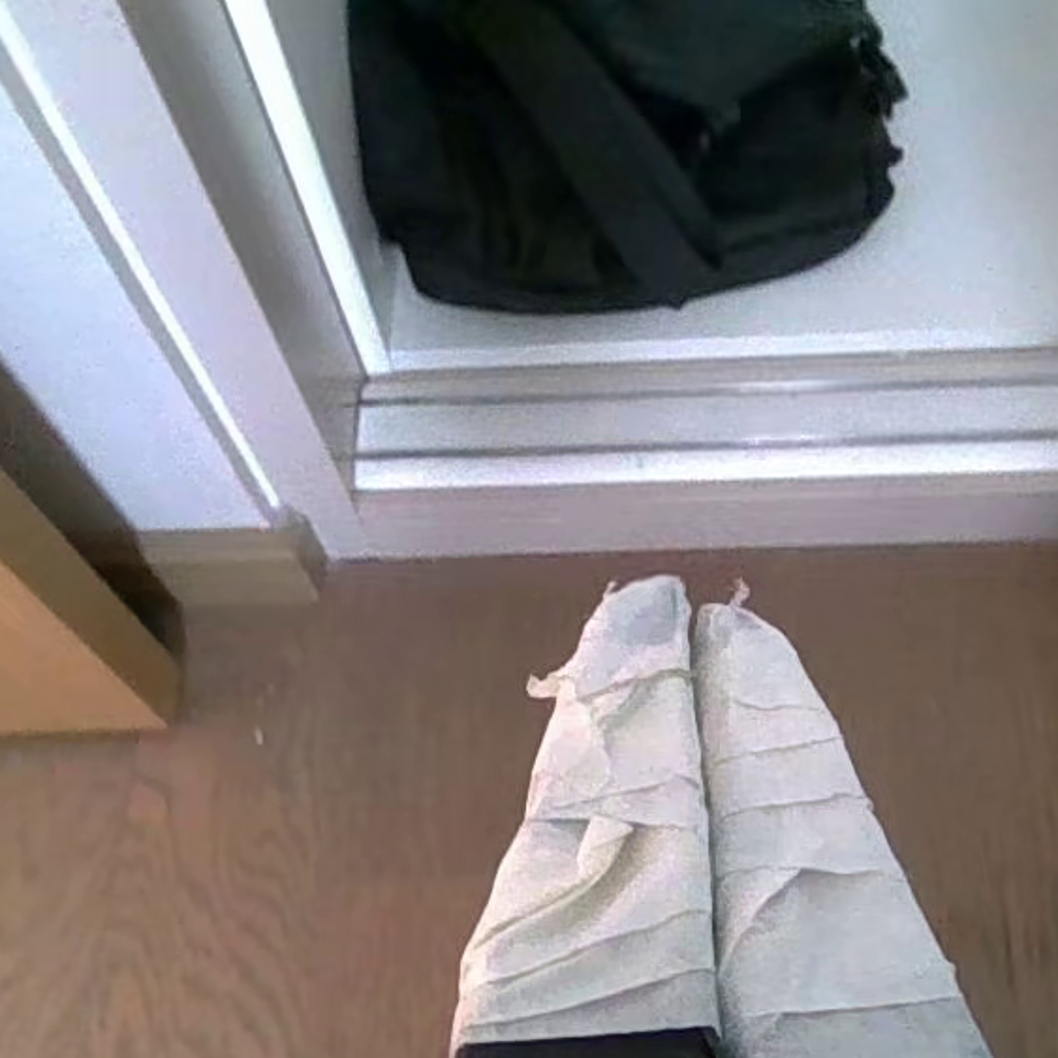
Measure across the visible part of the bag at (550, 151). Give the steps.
Physical span ≈ 34.9 cm
Edges: (357, 151), (899, 151)
Span in the image = 899 − 357 = 542 px
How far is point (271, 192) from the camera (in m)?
0.642
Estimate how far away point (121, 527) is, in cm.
75.2
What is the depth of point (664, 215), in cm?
69.9
